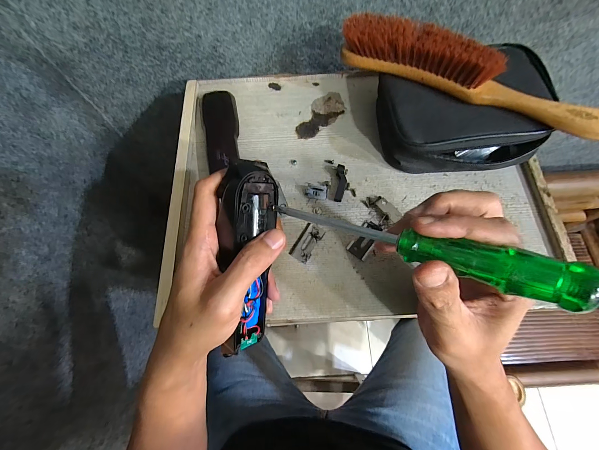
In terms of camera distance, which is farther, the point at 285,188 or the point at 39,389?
the point at 39,389

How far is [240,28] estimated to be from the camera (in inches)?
12.92

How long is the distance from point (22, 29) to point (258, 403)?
64.6 cm

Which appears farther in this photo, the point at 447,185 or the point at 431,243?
the point at 447,185

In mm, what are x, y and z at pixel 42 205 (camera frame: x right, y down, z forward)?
(-371, -28, 390)

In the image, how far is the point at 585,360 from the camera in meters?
0.746

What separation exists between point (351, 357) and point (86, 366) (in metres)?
0.886

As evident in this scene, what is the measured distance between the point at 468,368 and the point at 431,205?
118 mm

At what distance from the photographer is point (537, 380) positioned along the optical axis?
2.425 ft

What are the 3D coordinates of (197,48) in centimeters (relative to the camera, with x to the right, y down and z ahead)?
(-13.1, -22.6, 34.7)

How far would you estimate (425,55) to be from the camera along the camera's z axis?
0.832ft

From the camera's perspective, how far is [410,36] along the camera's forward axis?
257 millimetres

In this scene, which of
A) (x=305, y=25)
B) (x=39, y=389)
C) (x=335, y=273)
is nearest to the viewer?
(x=335, y=273)

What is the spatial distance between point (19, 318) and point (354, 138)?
0.477m

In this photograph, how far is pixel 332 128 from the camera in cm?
32.8

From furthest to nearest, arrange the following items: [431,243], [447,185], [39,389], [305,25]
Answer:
[39,389] → [305,25] → [447,185] → [431,243]

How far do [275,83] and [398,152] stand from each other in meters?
0.188

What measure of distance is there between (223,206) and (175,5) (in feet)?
0.849

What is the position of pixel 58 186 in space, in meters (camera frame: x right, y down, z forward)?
(-0.372, -0.060, 0.417)

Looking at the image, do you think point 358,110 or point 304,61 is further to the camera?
point 304,61

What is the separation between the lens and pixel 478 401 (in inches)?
8.77

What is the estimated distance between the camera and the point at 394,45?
0.853ft

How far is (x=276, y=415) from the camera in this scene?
49.0 centimetres
